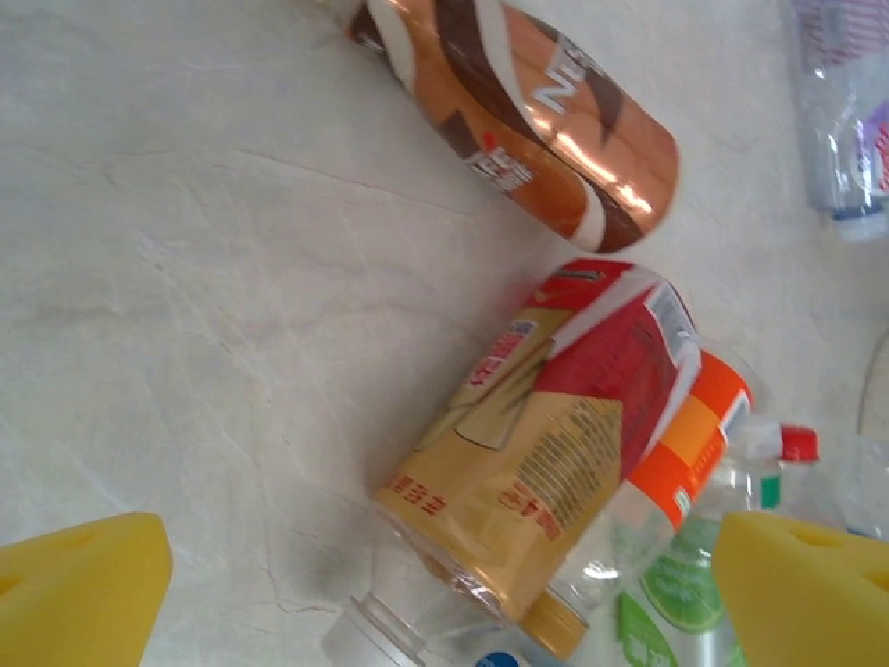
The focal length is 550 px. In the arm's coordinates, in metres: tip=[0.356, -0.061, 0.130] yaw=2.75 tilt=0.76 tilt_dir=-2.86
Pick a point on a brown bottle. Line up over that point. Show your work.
Brown bottle: at (522, 104)
Going straight down, the gripper lands at: (240, 438)
Error right in the picture ~ 0.079 m
Error up in the picture ~ 0.110 m
Picture right, in the arm's axes = (cos(yaw), sin(yaw)) = (cos(2.75), sin(2.75)) = (-0.924, 0.382)
Picture up, in the arm's axes = (-sin(yaw), cos(yaw)) = (-0.382, -0.924)
Move = error right * picture right + error up * picture up = 0.079 * (-0.924, 0.382) + 0.110 * (-0.382, -0.924) = (-0.115, -0.071) m
Target = tip + move = (0.356, -0.061) + (-0.115, -0.071) = (0.241, -0.132) m
Length of the move = sqrt((-0.115)**2 + (-0.071)**2) = 0.135 m
Lined up before the move (within 0.02 m)? 0.135 >= 0.02, so no
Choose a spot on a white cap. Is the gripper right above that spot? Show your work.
White cap: at (356, 642)
Going straight down, the gripper lands at: (240, 438)
Error right in the picture ~ 0.023 m
Error up in the picture ~ -0.061 m
Picture right, in the arm's axes = (cos(yaw), sin(yaw)) = (cos(2.75), sin(2.75)) = (-0.924, 0.382)
Picture up, in the arm's axes = (-sin(yaw), cos(yaw)) = (-0.382, -0.924)
Move = error right * picture right + error up * picture up = 0.023 * (-0.924, 0.382) + (-0.061) * (-0.382, -0.924) = (0.002, 0.065) m
Target = tip + move = (0.356, -0.061) + (0.002, 0.065) = (0.358, 0.004) m
Length of the move = sqrt(0.002**2 + 0.065**2) = 0.065 m
Lined up (within 0.02 m)? 0.065 >= 0.02, so no
